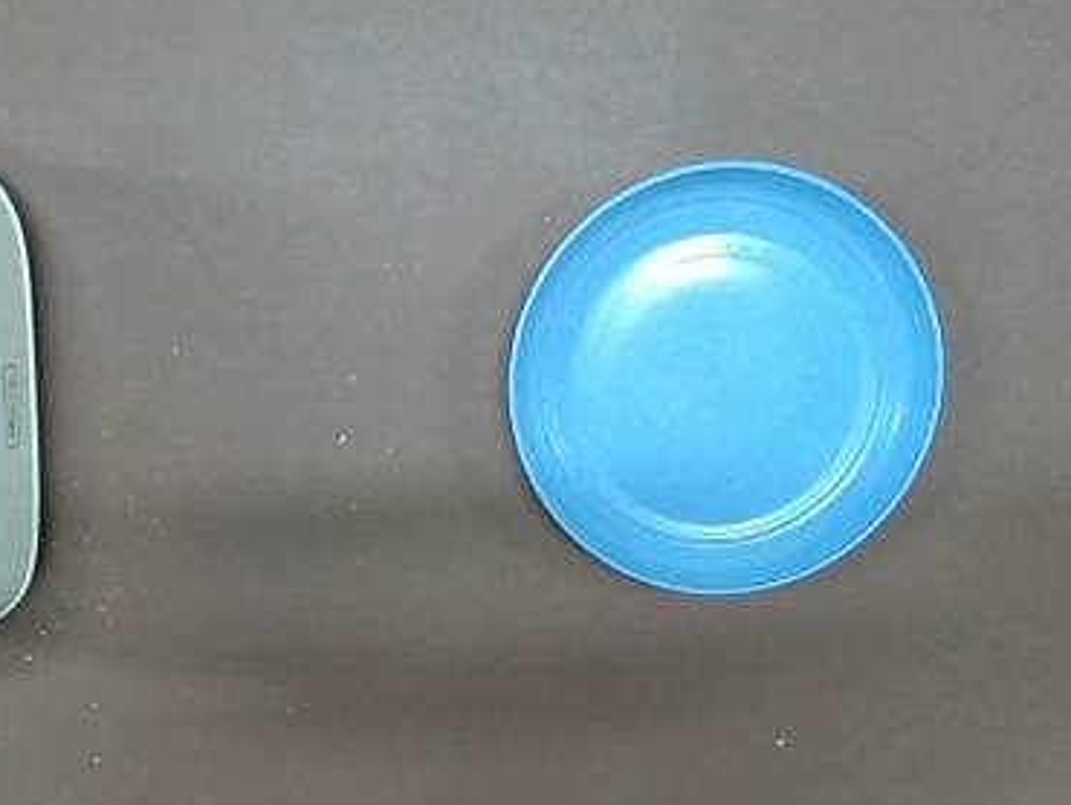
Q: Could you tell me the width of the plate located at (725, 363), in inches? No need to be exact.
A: 8 in
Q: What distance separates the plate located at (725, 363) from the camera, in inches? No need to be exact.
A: 21 in
